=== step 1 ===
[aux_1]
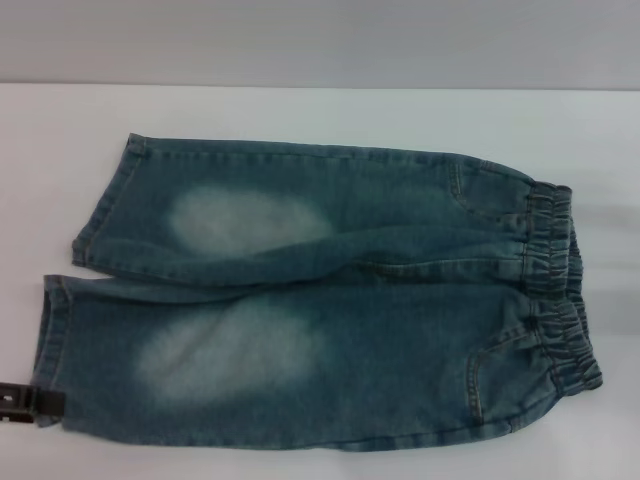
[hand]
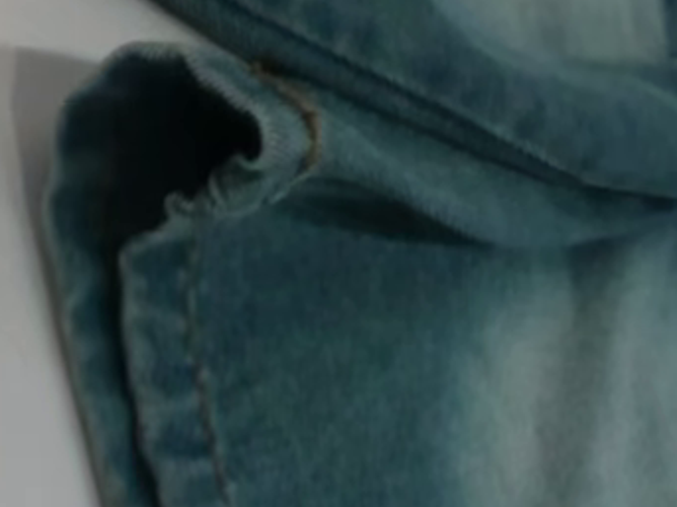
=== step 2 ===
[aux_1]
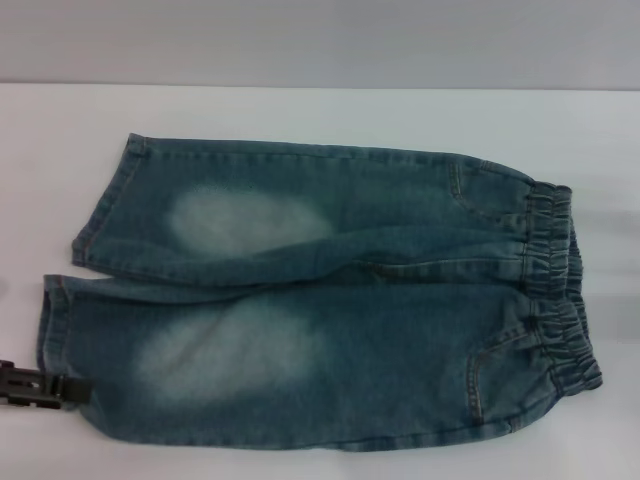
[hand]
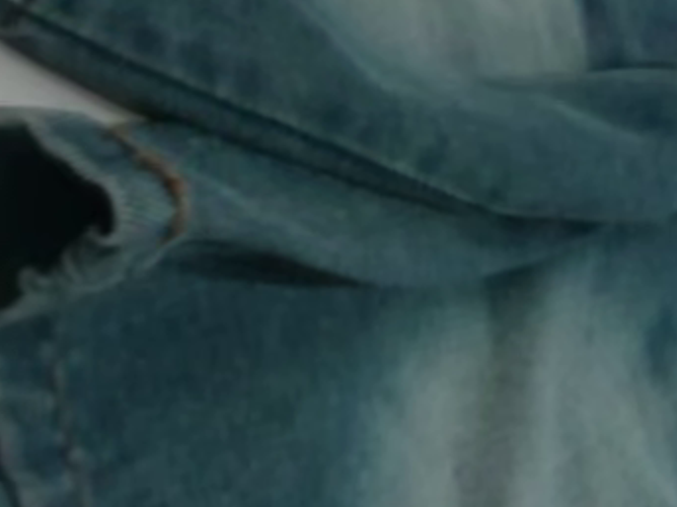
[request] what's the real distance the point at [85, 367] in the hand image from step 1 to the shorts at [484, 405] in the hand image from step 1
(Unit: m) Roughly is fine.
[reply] 0.11
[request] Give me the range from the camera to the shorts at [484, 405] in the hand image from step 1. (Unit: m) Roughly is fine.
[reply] 0.28
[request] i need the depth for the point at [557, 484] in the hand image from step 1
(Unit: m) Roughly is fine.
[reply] 0.29
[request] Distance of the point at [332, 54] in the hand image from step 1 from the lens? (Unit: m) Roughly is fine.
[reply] 0.25
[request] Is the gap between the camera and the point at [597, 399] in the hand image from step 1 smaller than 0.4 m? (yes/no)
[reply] yes
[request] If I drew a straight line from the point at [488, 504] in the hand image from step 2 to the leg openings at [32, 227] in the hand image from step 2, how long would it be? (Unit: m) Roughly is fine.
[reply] 0.14
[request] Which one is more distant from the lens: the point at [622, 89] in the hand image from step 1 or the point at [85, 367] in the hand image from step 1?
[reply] point at [622, 89] in the hand image from step 1
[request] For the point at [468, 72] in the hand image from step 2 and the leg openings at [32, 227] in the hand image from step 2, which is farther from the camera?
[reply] point at [468, 72] in the hand image from step 2
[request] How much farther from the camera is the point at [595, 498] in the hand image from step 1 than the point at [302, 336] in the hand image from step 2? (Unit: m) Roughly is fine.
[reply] 0.05
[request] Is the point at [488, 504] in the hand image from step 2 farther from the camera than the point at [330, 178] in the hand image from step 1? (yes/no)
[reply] yes
